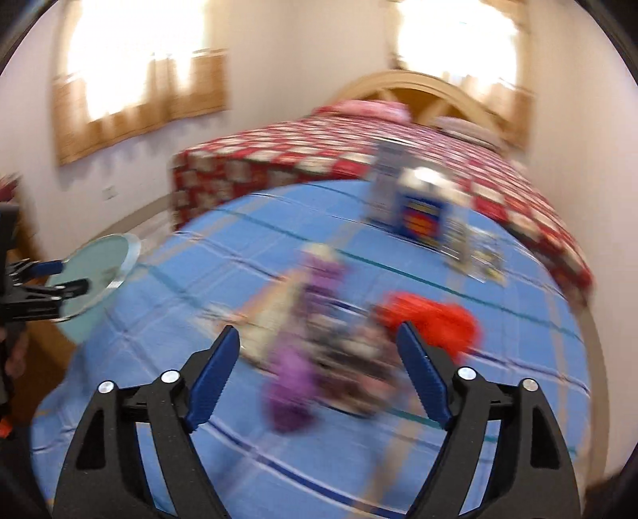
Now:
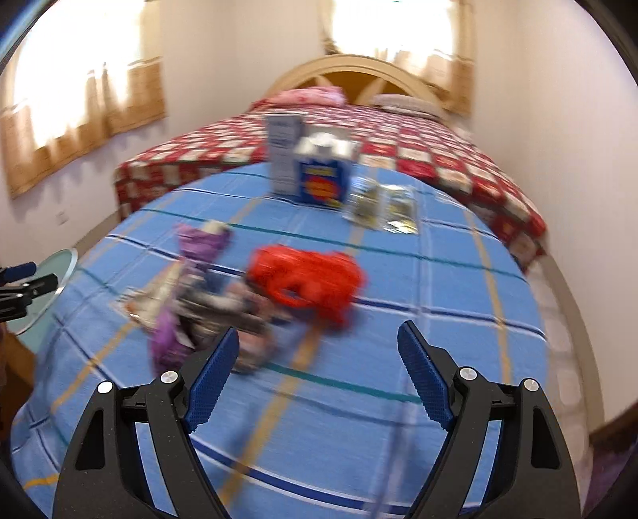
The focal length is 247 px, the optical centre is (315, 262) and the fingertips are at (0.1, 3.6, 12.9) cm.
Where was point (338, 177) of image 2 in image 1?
[438, 217]
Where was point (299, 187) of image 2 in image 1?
[398, 218]
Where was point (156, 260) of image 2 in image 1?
[250, 276]
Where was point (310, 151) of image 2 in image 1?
[419, 186]
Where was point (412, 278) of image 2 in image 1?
[501, 331]
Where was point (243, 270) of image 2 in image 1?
[369, 310]
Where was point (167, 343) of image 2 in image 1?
[299, 389]
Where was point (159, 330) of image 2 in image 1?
[283, 372]
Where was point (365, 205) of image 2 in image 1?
[456, 247]
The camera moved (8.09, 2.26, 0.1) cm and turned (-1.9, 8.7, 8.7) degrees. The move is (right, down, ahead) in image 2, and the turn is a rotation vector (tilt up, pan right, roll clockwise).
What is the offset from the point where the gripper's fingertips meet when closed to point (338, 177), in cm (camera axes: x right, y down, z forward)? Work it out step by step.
Same point in image 1: (438, 217)
Lens distortion: too large to triangulate
Depth by eye ≈ 32.6 cm
Right of the camera ≈ 3.2 cm
Down from the camera ≈ -11.6 cm
From the fingertips = (right, down, depth) - fingertips = (3.2, -11.6, 32.6) - (0.1, 3.6, 12.9) = (3.1, -15.2, 19.7) cm
Between the fingers? no
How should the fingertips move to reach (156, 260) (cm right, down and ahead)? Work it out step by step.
Same point in image 1: (250, 276)
Lens distortion: too large to triangulate
Depth by eye ≈ 25.2 cm
Right of the camera ≈ -19.2 cm
Down from the camera ≈ -0.1 cm
From the fingertips = (right, down, depth) - fingertips = (-19.2, -0.1, 25.2) - (0.1, 3.6, 12.9) = (-19.3, -3.7, 12.3) cm
Between the fingers? no
